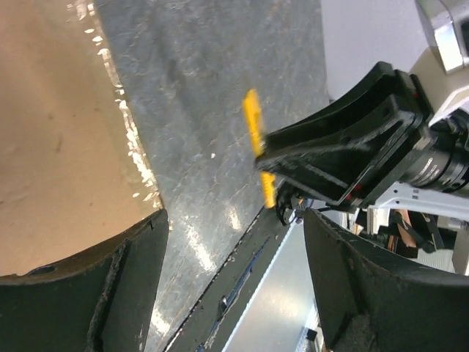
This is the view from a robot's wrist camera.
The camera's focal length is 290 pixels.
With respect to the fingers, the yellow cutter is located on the right.
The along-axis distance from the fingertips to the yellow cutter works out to 10.2 cm.
